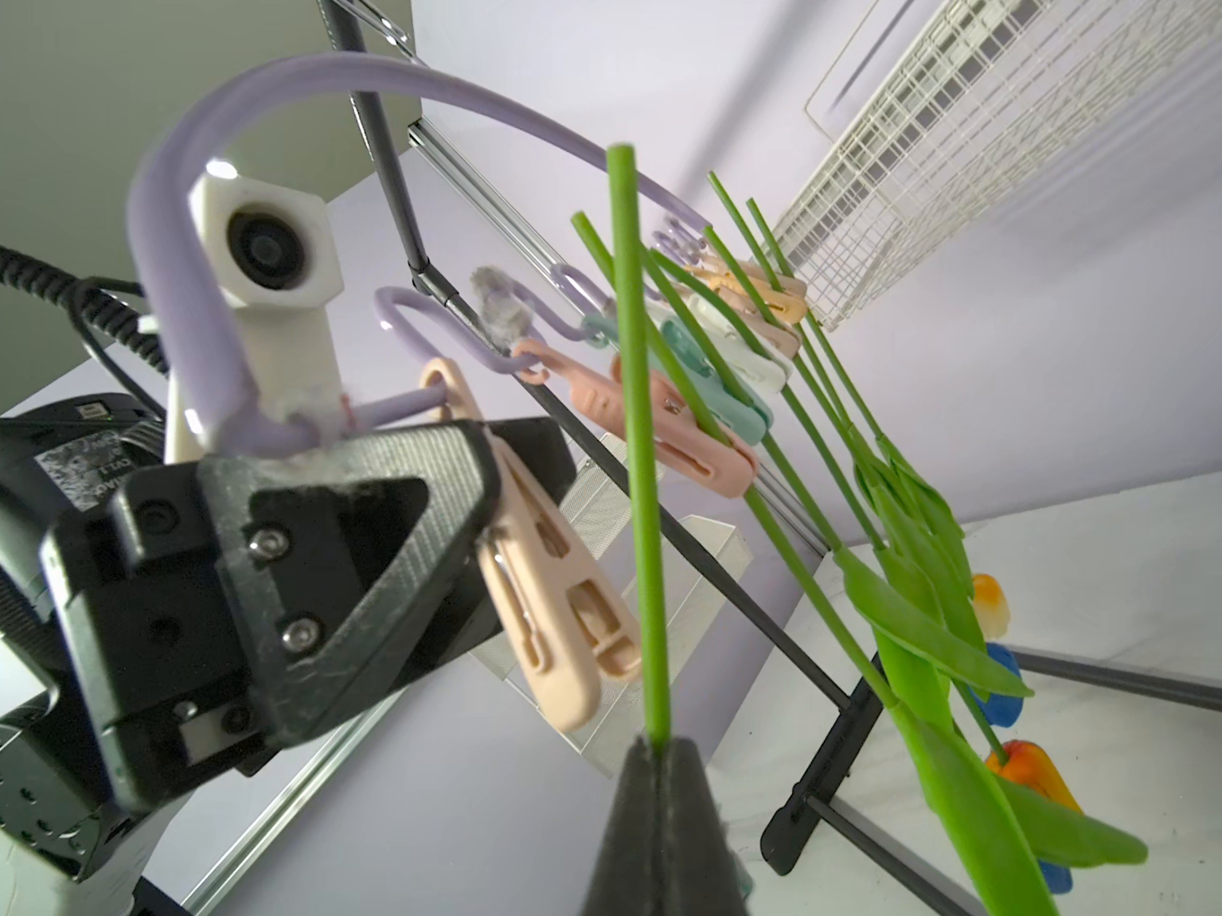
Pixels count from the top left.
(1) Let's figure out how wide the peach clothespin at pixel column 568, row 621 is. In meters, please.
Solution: around 0.020 meters
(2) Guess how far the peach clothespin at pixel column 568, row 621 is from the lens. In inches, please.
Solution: around 3.8 inches
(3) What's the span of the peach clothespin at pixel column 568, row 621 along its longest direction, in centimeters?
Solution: around 4.5 centimeters
